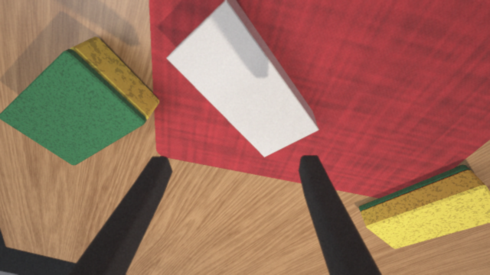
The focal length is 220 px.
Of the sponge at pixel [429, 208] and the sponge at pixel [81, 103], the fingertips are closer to the sponge at pixel [81, 103].
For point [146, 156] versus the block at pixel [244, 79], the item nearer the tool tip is the block at pixel [244, 79].
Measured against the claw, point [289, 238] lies right.
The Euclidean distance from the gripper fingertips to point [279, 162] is 12.5 cm.
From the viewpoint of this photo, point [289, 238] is 32.8 cm away.
